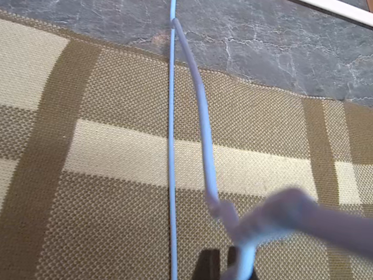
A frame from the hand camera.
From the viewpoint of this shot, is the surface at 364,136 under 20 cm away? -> no
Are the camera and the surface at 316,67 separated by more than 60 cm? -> no
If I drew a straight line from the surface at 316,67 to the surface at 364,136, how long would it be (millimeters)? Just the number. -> 78
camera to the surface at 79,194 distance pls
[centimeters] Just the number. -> 19.0
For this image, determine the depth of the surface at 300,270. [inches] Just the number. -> 8.4
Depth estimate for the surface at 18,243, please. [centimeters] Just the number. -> 17.6
